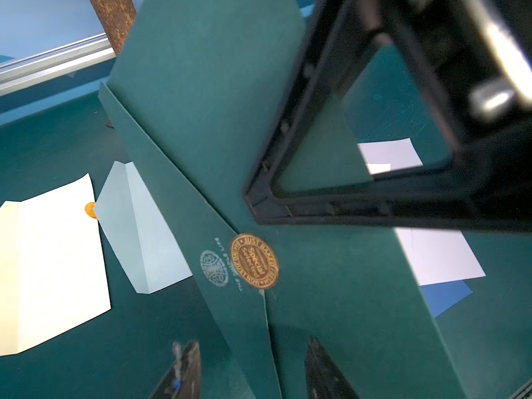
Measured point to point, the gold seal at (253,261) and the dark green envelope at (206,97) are 73 mm apart.
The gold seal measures 28 mm across.
